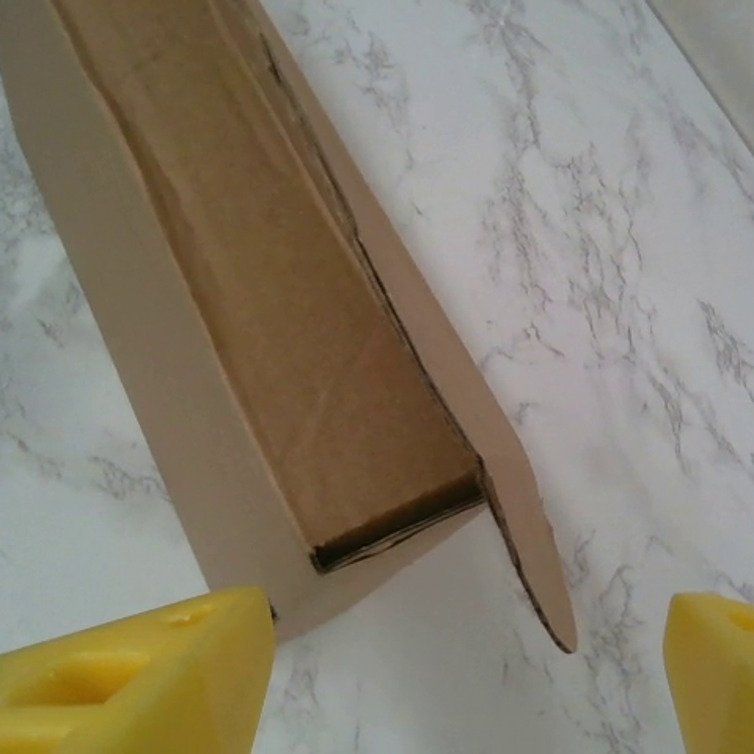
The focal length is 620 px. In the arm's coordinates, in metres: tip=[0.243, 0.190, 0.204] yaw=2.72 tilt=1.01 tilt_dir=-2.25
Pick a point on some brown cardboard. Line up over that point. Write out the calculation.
Brown cardboard: at (329, 432)
Going straight down, the gripper lands at: (292, 694)
Error right in the image ~ -0.021 m (measured in the arm's xy plane; from this camera angle, the point appears right of the landing spot)
Error up in the image ~ 0.039 m
Image right, in the arm's axes = (cos(yaw), sin(yaw)) = (cos(2.72), sin(2.72)) = (-0.912, 0.409)
Image up, in the arm's axes = (-sin(yaw), cos(yaw)) = (-0.409, -0.912)
Move = error right * image right + error up * image up = -0.021 * (-0.912, 0.409) + 0.039 * (-0.409, -0.912) = (0.003, -0.044) m
New position = tip + move = (0.243, 0.190) + (0.003, -0.044) = (0.246, 0.146) m
Distance to move = sqrt(0.003**2 + (-0.044)**2) = 0.044 m
Lined up before moving (within 0.02 m)? 0.044 >= 0.02, so no
